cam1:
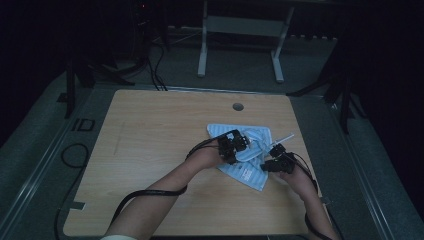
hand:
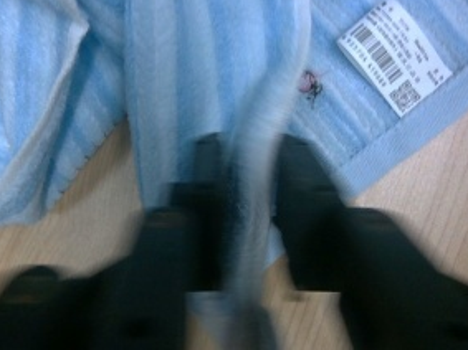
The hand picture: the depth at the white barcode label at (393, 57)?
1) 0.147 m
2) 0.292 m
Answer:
1
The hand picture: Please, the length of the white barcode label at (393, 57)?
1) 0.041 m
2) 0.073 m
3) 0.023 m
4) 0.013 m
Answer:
1
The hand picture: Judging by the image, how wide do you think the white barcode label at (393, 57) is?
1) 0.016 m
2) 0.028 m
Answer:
2
